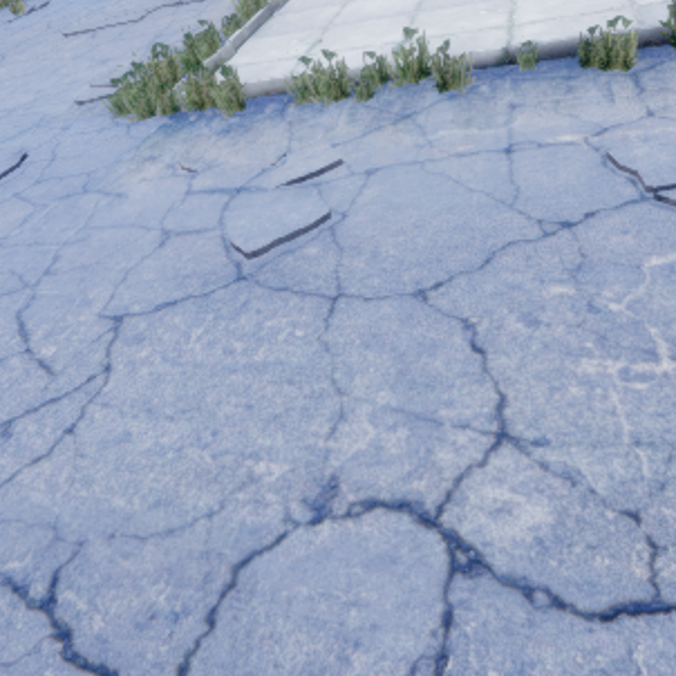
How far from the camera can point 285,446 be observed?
2860 millimetres

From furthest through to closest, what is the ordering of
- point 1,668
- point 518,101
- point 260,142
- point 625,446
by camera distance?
point 260,142
point 518,101
point 625,446
point 1,668

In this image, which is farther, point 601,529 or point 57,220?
point 57,220

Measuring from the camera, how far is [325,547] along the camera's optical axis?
2496 millimetres

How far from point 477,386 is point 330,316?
0.82 metres

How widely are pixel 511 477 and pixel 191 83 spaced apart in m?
4.71

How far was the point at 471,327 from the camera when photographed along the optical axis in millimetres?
3192

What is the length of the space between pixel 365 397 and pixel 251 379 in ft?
1.74

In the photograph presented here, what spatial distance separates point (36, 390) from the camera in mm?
3419

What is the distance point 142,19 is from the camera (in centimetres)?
1035

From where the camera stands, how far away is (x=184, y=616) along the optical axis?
2.39 m

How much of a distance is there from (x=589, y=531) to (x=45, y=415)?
2260 mm

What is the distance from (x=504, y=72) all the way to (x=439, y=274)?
8.84ft

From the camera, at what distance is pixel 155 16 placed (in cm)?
1030

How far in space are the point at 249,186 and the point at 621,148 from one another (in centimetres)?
228

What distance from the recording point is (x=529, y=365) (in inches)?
116

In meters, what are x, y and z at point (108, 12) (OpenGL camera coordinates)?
(-4.08, 5.79, -11.59)

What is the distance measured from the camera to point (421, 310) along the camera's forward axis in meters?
3.35

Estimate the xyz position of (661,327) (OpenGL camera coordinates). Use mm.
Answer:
(1247, 74, -2987)

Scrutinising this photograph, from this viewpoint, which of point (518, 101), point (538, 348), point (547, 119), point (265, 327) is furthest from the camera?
point (518, 101)

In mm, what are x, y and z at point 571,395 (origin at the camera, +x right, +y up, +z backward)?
(838, -175, -2805)

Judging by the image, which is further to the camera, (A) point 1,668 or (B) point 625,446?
(B) point 625,446
